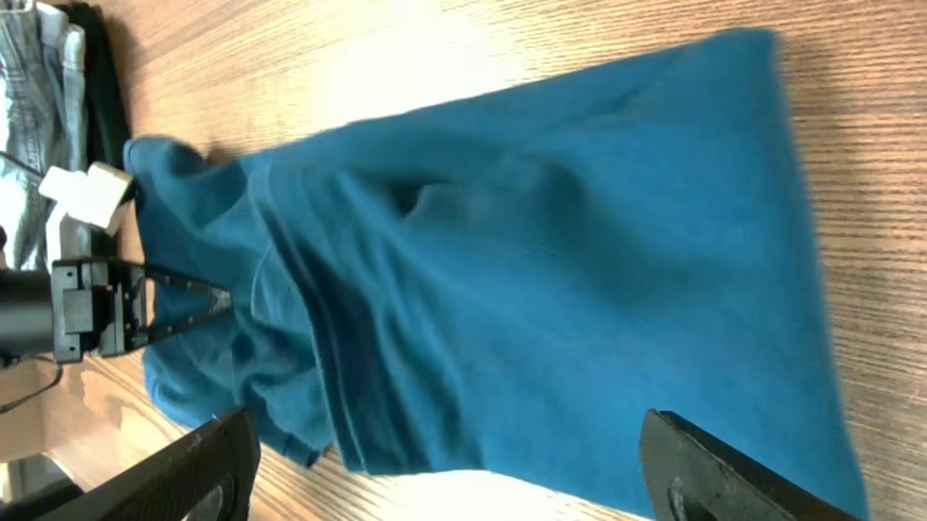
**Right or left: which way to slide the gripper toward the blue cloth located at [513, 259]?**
right

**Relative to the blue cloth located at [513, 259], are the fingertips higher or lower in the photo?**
lower

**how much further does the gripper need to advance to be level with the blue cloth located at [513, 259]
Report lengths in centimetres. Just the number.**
11.6

